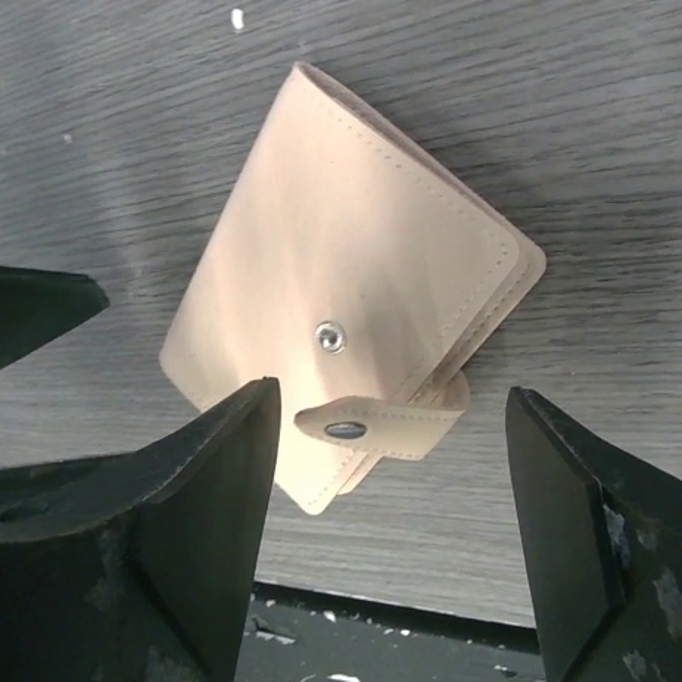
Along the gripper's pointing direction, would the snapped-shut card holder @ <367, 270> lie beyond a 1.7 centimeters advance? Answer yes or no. yes
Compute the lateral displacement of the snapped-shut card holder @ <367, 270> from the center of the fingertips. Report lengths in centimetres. 0.5 centimeters to the left
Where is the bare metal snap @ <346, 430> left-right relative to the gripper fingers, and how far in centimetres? 0.9 centimeters to the left
